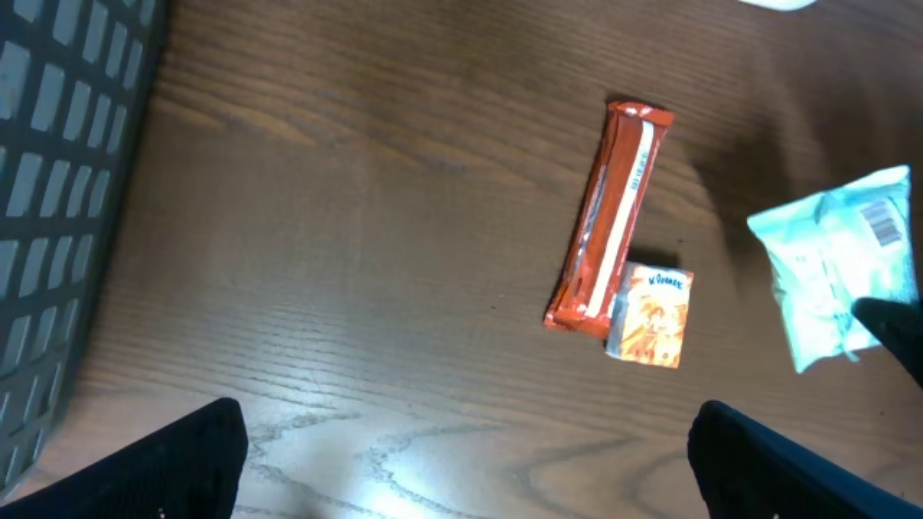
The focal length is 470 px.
Estimate how far from the lens the orange-and-white packet near (579,312) is.
a: 56.8 cm
b: 92.1 cm
c: 35.0 cm
Answer: c: 35.0 cm
Tell me if the orange-and-white packet near (579,312) is further right than the fingers.
a: No
b: Yes
Answer: b: Yes
